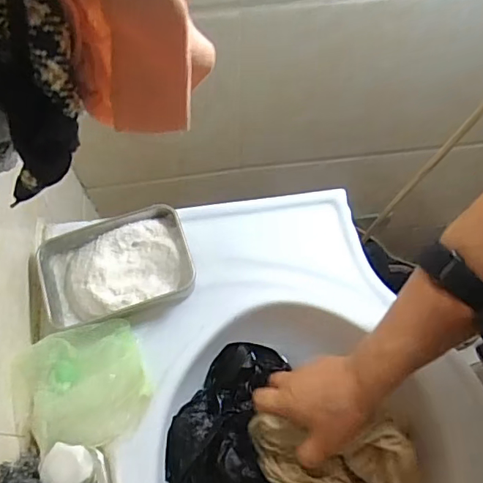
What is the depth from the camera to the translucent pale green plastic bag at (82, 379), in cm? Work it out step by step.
Edge pixels: (15, 408), (145, 365)
Actual size parallel to the image plane ≈ 12.9 cm
Size in pixels = √((145 - 15)² + (408 - 365)²) = 137 px
Focal length ≈ 500 px
Distance from the camera = focal length × actual size / size in pixels = 500 × 12.9 / 137 = 47.1 cm
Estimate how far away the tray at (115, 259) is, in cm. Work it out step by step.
Edge pixels: (41, 289), (189, 248)
Actual size parallel to the image plane ≈ 15.9 cm
Size in pixels = √((189 - 41)² + (289 - 248)²) = 154 px
Distance from the camera = focal length × actual size / size in pixels = 500 × 15.9 / 154 = 51.6 cm
